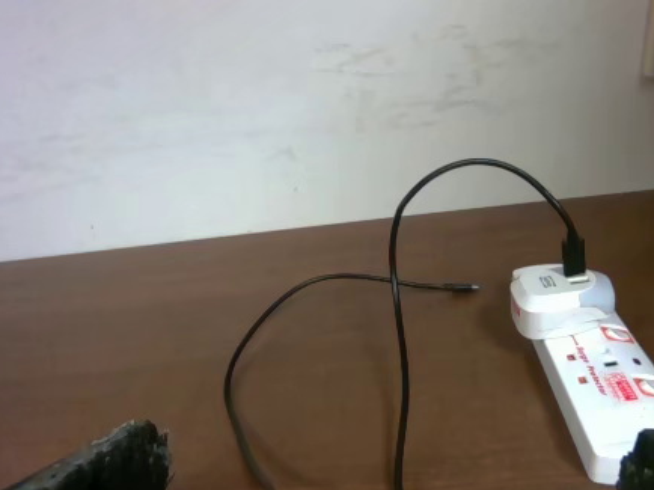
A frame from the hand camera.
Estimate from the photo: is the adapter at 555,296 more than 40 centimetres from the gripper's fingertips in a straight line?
No.

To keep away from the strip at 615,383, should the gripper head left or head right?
Left.

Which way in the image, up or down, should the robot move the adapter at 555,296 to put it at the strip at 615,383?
Down.

